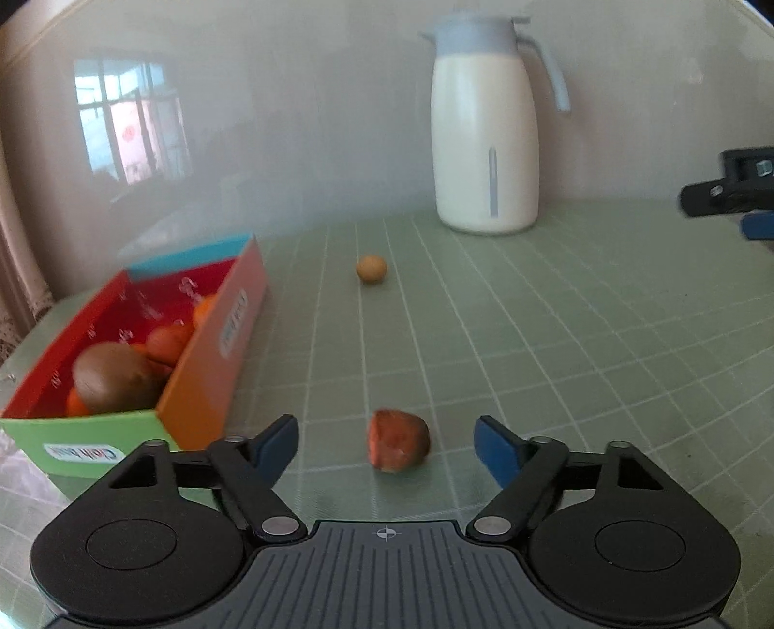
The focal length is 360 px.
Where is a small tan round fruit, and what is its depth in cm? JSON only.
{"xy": [372, 267], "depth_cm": 31.9}
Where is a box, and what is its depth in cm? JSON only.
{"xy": [159, 291], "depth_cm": 33.9}
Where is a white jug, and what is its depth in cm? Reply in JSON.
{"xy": [482, 105], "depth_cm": 31.2}
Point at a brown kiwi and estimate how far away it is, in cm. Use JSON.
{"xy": [114, 379], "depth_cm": 15.4}
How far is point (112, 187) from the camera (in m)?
0.43
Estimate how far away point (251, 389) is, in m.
0.23
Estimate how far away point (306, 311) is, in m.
0.30
